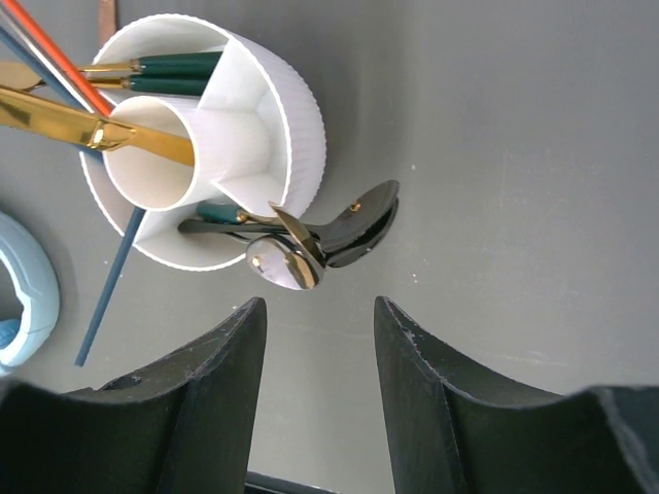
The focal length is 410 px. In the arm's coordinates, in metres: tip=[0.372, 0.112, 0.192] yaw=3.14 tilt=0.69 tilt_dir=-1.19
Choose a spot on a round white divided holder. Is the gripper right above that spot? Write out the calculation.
Round white divided holder: at (254, 129)
Where the gripper would land: (389, 226)
Gap right in the image ≈ -0.083 m
Gap up in the image ≈ 0.070 m
Image right, in the arm's axes = (cos(yaw), sin(yaw)) = (cos(3.14), sin(3.14)) = (-1.000, 0.002)
Image up, in the arm's axes = (-sin(yaw), cos(yaw)) = (-0.002, -1.000)
Move = gap right × image right + gap up × image up = -0.083 × (-1.000, 0.002) + 0.070 × (-0.002, -1.000) = (0.083, -0.070) m
Goal = tip + move = (0.372, 0.112) + (0.083, -0.070) = (0.455, 0.042) m
Distance to move = √(0.083² + (-0.070)²) = 0.109 m
Lined up (within 0.02 m)? 0.109 ≥ 0.02, so no
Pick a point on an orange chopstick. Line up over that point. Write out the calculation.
Orange chopstick: at (95, 98)
Where the gripper would land: (389, 226)
Gap right in the image ≈ -0.155 m
Gap up in the image ≈ 0.085 m
Image right, in the arm's axes = (cos(yaw), sin(yaw)) = (cos(3.14), sin(3.14)) = (-1.000, 0.002)
Image up, in the arm's axes = (-sin(yaw), cos(yaw)) = (-0.002, -1.000)
Move = gap right × image right + gap up × image up = -0.155 × (-1.000, 0.002) + 0.085 × (-0.002, -1.000) = (0.155, -0.085) m
Goal = tip + move = (0.372, 0.112) + (0.155, -0.085) = (0.527, 0.027) m
Distance to move = √(0.155² + (-0.085)²) = 0.177 m
Already lined up (within 0.02 m)? 0.177 ≥ 0.02, so no
